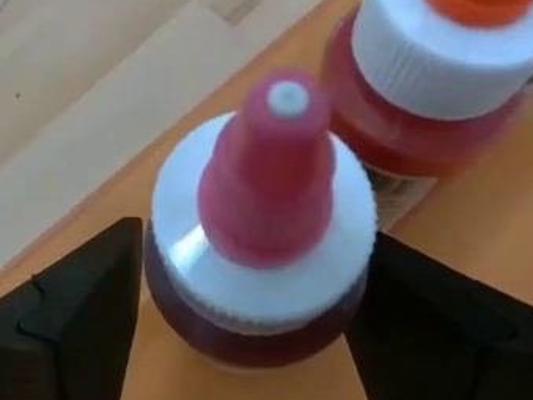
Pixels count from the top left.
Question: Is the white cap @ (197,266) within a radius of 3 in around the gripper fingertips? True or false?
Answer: True.

